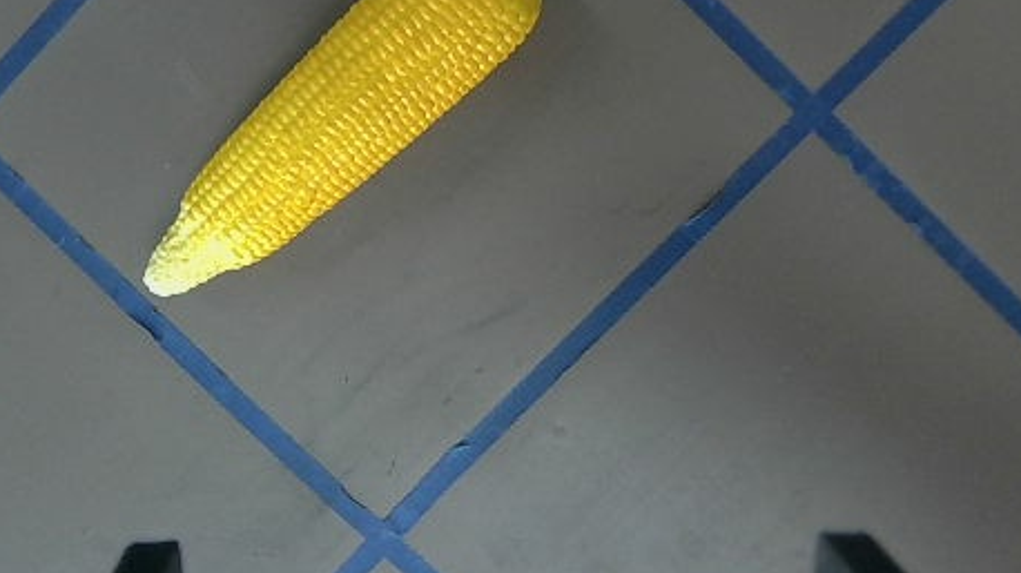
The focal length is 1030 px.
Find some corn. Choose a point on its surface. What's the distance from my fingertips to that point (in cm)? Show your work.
Where the fingertips would meet: pixel (489, 561), depth: about 16.0 cm
Corn: pixel (455, 7), depth: about 35.5 cm
Ahead = object depth - fingertip depth = 35.5 - 16.0 = 19.5 cm
Right of the fingertips: about 0.3 cm
Down from the fingertips: about -12.0 cm
Straight-line distance = sqrt(ahead^2 + right^2 + down^2) = sqrt(19.5^2 + 0.3^2 + (-12.0)^2) = 22.9 cm
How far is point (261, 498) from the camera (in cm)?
42.1
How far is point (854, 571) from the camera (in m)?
0.13
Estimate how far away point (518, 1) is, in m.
0.36
